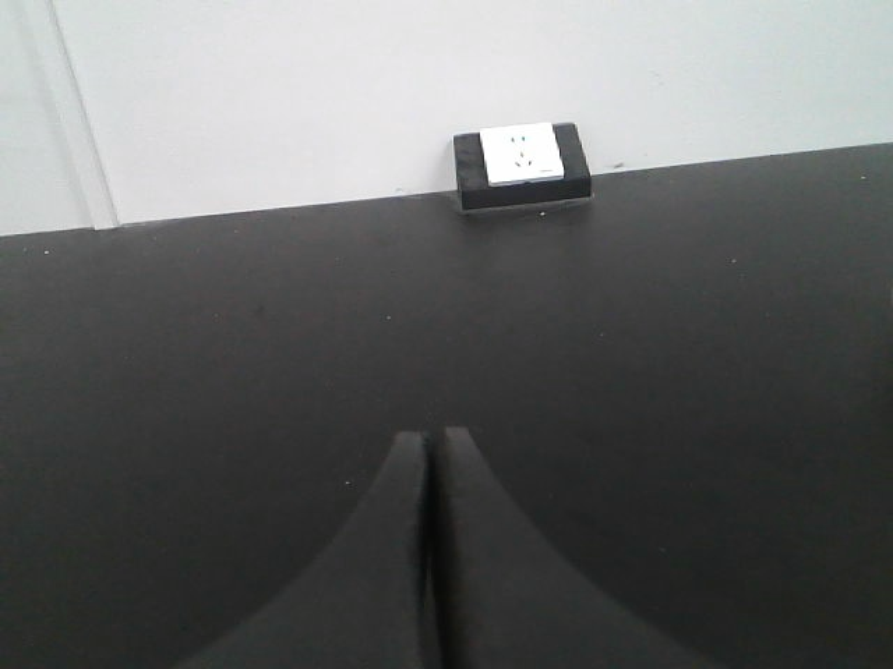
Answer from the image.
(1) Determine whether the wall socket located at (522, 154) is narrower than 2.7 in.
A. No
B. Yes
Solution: A
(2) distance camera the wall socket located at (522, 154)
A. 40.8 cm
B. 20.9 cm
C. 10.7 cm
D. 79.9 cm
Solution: D
